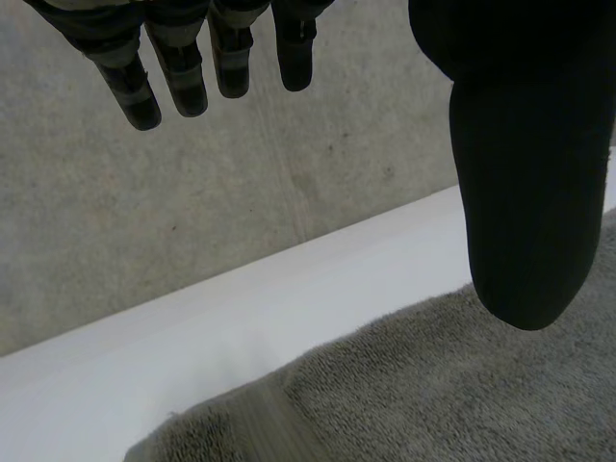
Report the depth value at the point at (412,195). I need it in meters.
Around 0.785m.
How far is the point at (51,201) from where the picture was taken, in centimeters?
Around 54.4cm.
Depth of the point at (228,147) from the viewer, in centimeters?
Around 63.2cm.
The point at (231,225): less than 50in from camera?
Yes.
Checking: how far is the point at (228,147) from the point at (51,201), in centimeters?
Around 27.3cm.
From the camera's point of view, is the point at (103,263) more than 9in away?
Yes.
